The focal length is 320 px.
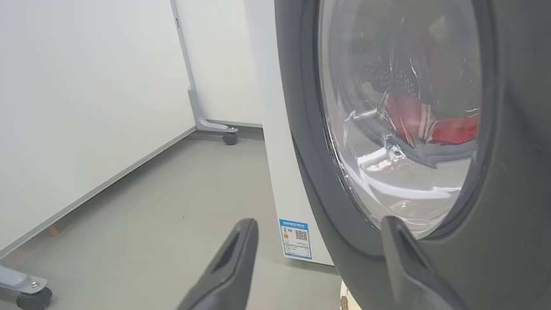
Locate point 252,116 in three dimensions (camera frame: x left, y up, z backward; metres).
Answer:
(0.084, 0.149, -1.313)

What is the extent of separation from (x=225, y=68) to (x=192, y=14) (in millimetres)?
204

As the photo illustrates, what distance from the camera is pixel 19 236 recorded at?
0.812 m

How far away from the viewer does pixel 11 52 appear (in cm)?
78.2

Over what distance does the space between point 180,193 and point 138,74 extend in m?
0.404

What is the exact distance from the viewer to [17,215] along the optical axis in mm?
809

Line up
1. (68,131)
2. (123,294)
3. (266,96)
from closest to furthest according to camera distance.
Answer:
1. (266,96)
2. (123,294)
3. (68,131)

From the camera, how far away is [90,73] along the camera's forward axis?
3.146 feet

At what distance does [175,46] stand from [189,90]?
165 millimetres

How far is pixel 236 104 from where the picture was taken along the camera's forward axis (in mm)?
1316

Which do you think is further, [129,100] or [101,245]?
[129,100]

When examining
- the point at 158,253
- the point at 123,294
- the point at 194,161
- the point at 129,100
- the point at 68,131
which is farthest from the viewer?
the point at 194,161

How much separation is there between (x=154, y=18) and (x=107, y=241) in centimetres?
72.7

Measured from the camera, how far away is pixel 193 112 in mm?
1358

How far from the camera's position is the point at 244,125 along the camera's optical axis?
1360mm

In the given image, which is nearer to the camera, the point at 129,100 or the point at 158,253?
the point at 158,253

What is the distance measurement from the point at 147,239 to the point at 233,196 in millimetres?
271

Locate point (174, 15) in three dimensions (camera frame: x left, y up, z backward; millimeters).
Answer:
(349, 489, -1220)

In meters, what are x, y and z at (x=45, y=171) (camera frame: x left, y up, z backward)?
(0.578, -0.043, -0.863)

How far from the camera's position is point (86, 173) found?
96.2cm

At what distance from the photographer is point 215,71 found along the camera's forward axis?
1.278m

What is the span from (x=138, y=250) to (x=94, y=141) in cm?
35.8

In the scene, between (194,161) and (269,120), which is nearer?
(269,120)
